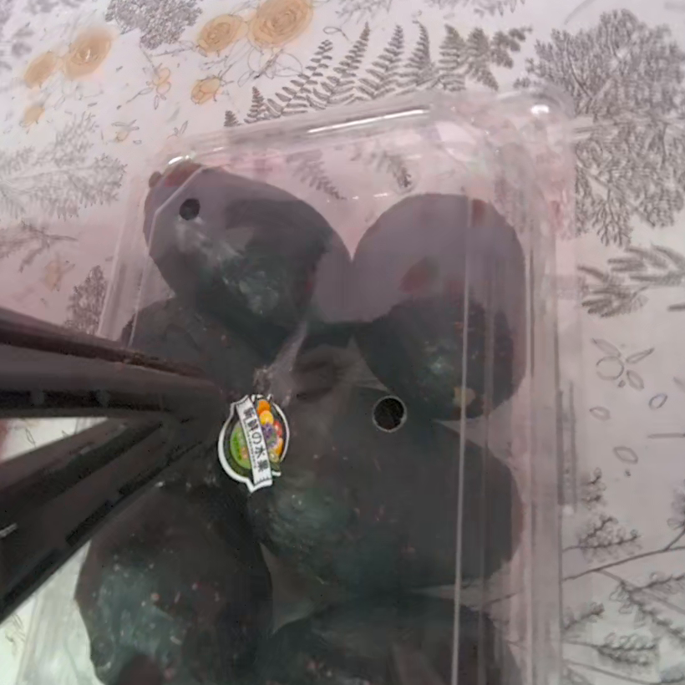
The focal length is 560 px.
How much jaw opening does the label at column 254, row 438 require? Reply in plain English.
It's about 1.9 cm across.
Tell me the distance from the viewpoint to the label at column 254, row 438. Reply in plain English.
15.0 cm.
